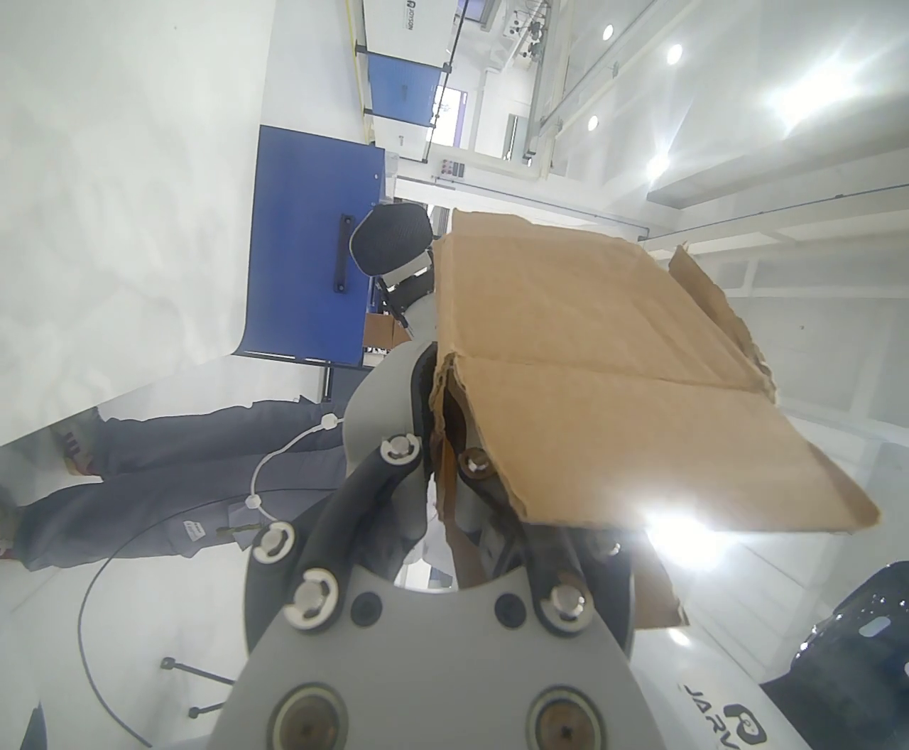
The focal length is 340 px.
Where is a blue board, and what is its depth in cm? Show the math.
Position in the image: (310, 180)
Endpoints: (301, 358), (323, 137)
Apparent size = √((323 − 301)² + (358 − 137)²) = 222 px
True size ≈ 39.7 cm
Depth = focal length × true size / apparent size = 340 × 39.7 / 222 = 60.8 cm
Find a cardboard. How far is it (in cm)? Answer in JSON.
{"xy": [620, 405], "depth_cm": 9.2}
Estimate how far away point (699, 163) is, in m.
4.288
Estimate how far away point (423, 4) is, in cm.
302.5
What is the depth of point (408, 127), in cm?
485.7
